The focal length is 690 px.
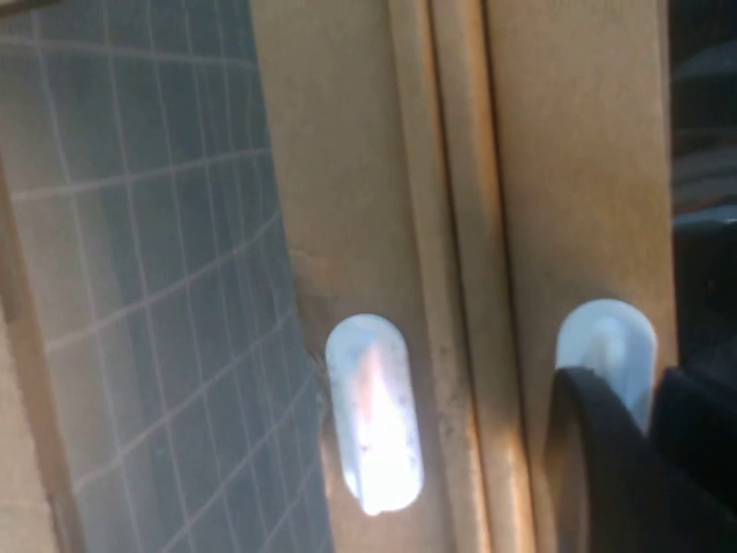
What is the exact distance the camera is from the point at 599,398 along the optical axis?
10.2 centimetres

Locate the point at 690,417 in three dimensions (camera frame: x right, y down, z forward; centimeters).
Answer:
(4.6, 1.8, 9.7)

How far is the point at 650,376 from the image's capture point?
0.357 ft

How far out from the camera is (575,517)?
0.245 ft

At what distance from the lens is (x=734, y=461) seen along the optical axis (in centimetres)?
8.5

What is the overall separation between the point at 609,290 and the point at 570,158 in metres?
0.022

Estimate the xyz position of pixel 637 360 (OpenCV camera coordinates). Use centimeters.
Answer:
(4.4, 1.2, 11.1)

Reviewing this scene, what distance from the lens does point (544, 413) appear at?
0.123 metres

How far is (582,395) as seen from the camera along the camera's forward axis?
102mm

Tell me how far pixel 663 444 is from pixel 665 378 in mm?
11

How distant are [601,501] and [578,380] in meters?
0.032

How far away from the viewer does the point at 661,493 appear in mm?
79

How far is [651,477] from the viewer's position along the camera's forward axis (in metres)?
0.083

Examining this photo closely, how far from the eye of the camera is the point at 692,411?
0.322 ft

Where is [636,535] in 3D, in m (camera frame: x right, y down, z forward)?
(0.028, 0.025, 0.071)

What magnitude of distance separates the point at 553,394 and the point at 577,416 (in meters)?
0.018
